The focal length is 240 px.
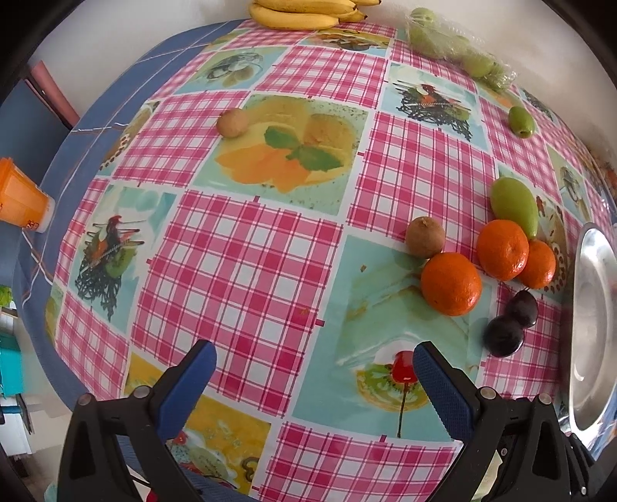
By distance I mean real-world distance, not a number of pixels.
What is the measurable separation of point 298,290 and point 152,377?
0.120 m

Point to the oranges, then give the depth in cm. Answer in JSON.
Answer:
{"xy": [451, 284], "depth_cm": 10.6}

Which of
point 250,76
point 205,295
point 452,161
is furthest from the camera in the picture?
point 250,76

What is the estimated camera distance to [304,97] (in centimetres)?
17.6

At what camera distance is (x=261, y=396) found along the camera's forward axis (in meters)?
0.122

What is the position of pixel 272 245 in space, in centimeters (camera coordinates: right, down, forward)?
(-2.5, -1.7, 14.4)

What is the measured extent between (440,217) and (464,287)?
64mm

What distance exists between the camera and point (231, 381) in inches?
4.90

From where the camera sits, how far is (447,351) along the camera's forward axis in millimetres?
125

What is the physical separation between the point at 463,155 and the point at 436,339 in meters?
0.157

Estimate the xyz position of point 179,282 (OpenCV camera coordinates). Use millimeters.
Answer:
(-88, 7, 139)

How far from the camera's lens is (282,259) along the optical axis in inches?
5.57

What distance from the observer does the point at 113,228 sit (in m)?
0.152

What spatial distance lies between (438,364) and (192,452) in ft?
0.526

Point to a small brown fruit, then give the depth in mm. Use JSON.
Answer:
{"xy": [231, 123], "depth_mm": 149}

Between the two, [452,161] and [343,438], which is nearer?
[343,438]

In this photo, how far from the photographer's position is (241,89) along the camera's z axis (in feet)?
0.603

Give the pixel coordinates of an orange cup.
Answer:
[20, 200]

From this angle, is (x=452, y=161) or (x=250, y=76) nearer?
(x=452, y=161)

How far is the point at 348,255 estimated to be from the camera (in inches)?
5.55
